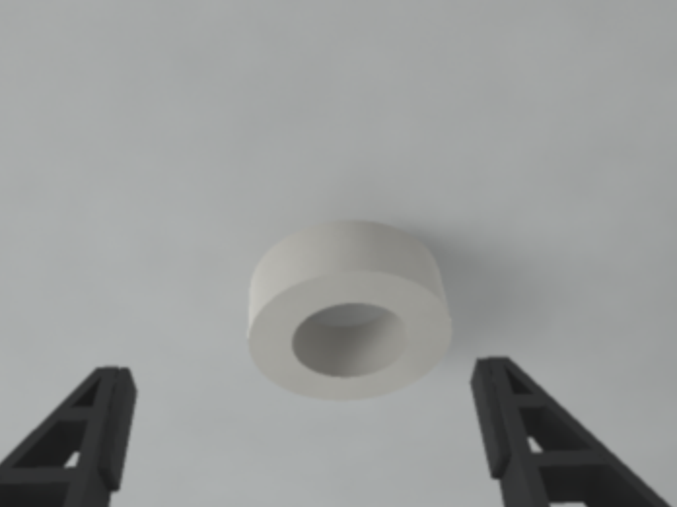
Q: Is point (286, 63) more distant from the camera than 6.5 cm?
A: yes
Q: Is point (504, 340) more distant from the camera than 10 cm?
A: yes
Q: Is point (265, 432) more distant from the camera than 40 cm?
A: no
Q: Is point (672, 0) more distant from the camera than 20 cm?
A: no
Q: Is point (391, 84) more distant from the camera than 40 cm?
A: no
